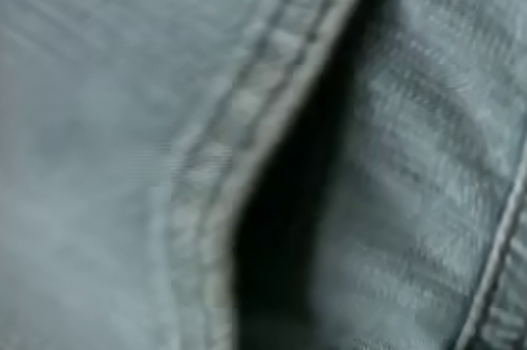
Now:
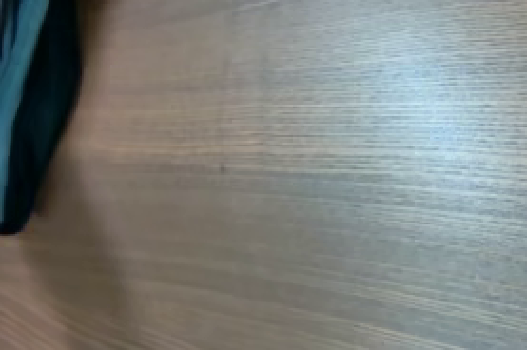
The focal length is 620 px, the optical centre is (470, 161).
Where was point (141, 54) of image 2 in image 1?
out of view
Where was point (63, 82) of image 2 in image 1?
out of view
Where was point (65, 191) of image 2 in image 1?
out of view
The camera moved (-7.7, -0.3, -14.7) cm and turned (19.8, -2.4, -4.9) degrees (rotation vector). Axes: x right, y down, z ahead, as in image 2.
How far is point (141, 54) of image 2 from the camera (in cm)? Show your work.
Match in image 1: out of view, so can't triangulate
Estimated depth: about 45.2 cm
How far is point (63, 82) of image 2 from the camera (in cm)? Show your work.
Match in image 1: out of view, so can't triangulate
Estimated depth: about 49.2 cm
